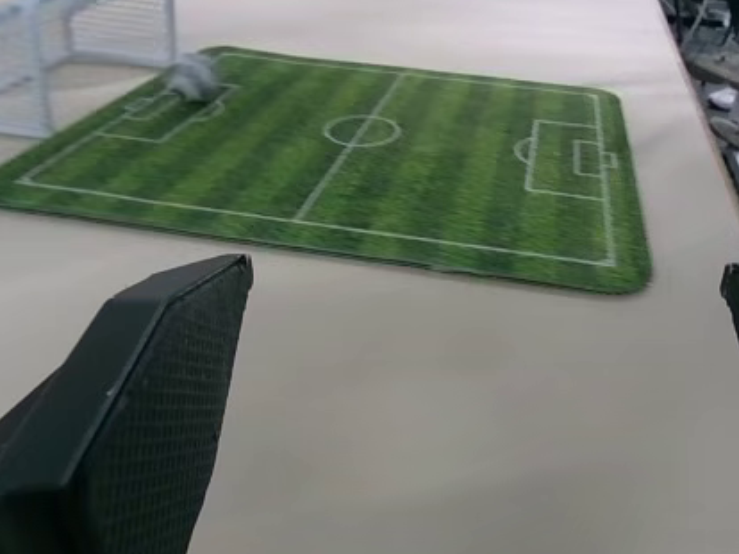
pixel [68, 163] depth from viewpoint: 0.28 meters.
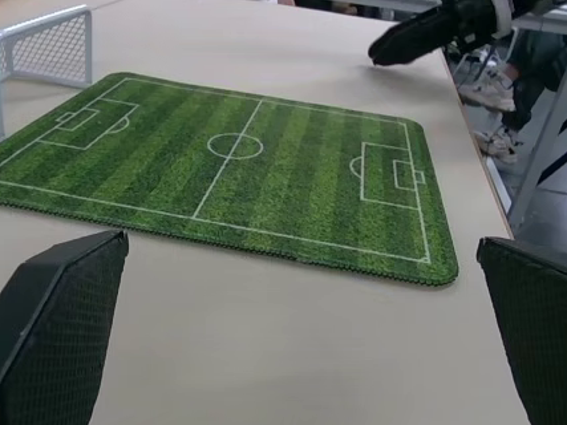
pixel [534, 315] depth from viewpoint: 0.08 meters.
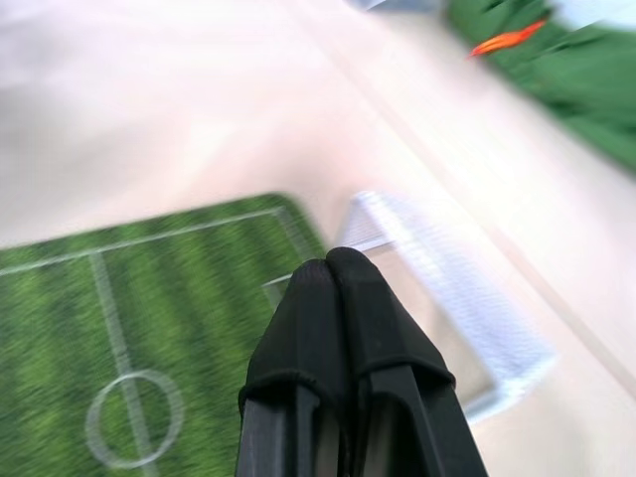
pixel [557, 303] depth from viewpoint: 0.25 meters.
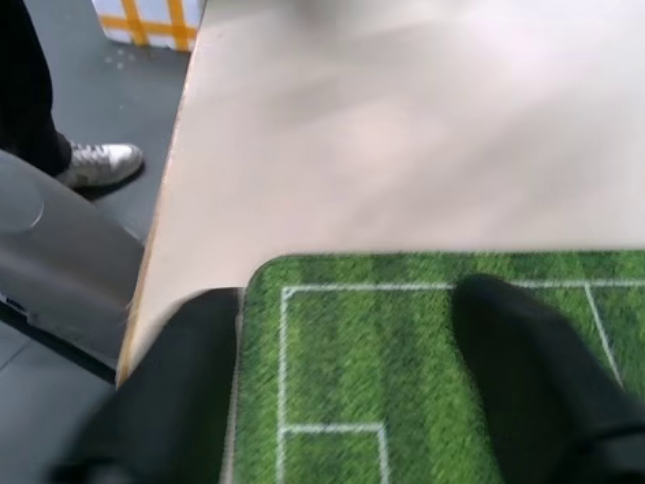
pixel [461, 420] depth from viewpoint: 0.15 meters.
